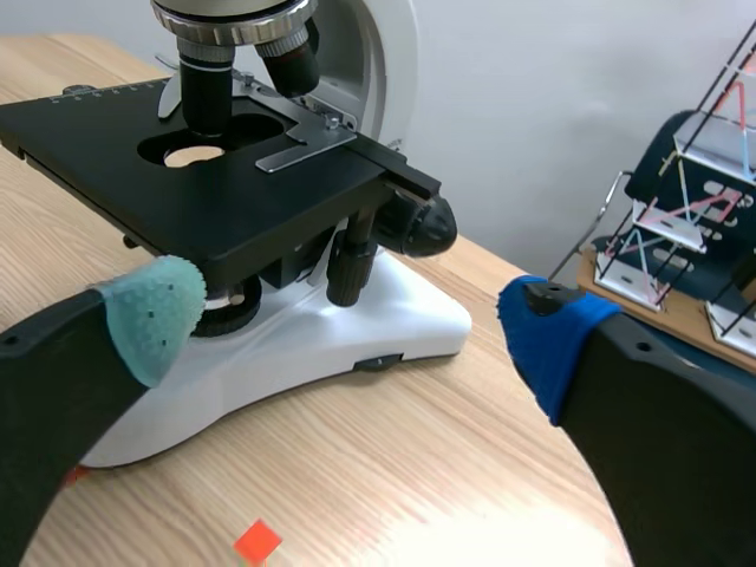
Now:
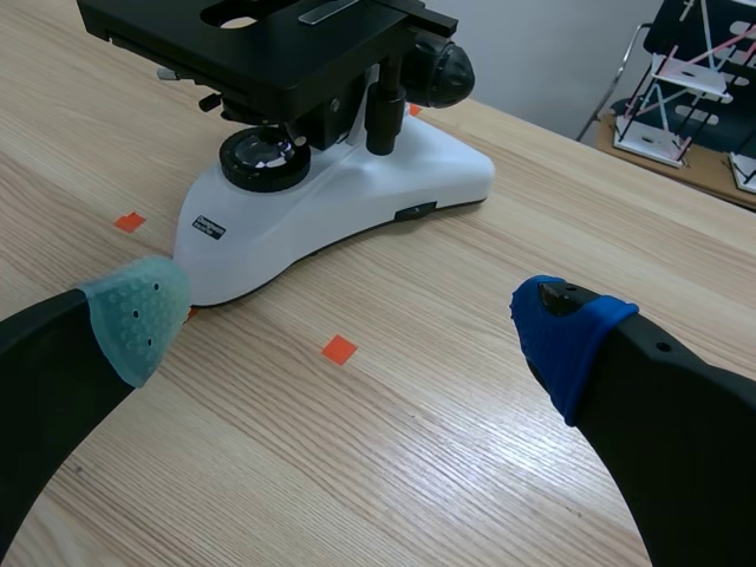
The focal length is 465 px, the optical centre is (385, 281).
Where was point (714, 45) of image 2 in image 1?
[690, 201]
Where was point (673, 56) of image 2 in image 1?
[654, 206]
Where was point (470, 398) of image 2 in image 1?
out of view
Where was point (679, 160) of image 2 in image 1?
[658, 304]
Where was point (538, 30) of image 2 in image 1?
[526, 163]
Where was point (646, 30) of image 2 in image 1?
[627, 177]
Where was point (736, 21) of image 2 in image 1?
[709, 181]
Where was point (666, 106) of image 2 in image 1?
[646, 250]
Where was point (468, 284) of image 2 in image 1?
[429, 459]
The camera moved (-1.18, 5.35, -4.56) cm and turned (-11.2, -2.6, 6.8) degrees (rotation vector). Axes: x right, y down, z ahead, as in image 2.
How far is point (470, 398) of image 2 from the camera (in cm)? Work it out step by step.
In image 1: out of view, so can't triangulate
Depth by eye ≈ 32.7 cm
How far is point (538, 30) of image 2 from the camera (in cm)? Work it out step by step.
In image 1: (526, 163)
Lens distortion: small
Corrected for the turn = (526, 163) rotated by (11.2, 2.6, -6.8) degrees = (539, 38)
Parallax in y = 38 - 30 = 8 px, too small to triangulate
Depth by eye ≈ 128.1 cm
